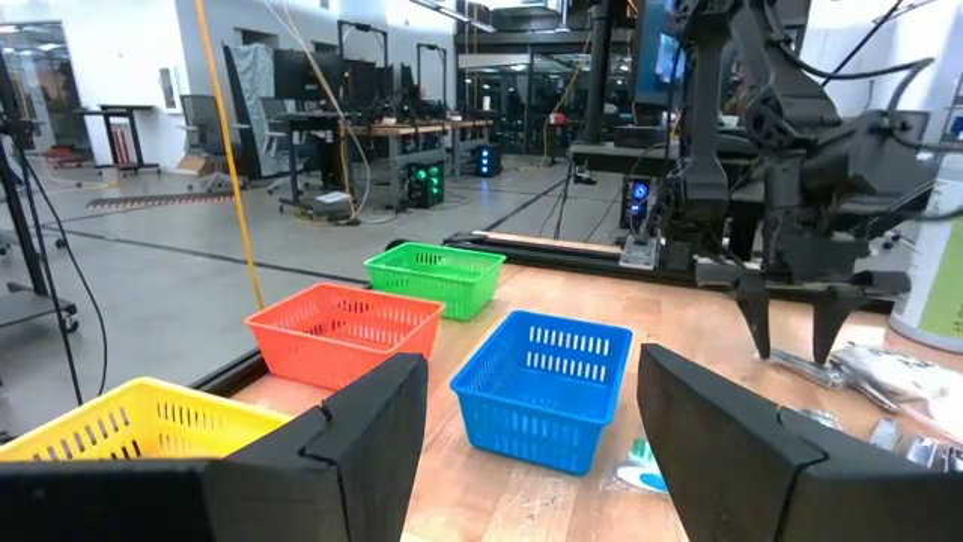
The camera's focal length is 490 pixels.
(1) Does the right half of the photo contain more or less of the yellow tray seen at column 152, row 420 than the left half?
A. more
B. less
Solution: B.
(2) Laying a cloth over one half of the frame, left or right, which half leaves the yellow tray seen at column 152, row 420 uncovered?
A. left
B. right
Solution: B.
